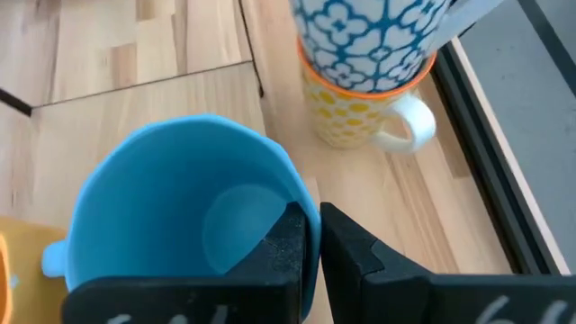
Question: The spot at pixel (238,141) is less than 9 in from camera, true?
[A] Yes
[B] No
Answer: [A]

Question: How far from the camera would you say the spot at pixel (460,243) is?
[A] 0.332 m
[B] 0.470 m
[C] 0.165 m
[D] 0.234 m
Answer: [D]

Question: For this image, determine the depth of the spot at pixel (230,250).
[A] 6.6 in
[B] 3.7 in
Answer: [A]

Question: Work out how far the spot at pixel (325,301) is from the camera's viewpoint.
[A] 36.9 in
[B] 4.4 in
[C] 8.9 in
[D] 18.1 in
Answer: [C]

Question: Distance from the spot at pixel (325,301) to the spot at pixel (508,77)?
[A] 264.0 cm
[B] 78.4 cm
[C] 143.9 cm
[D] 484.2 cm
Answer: [C]

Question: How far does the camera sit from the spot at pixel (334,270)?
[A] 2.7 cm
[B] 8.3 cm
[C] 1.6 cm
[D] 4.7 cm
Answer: [B]

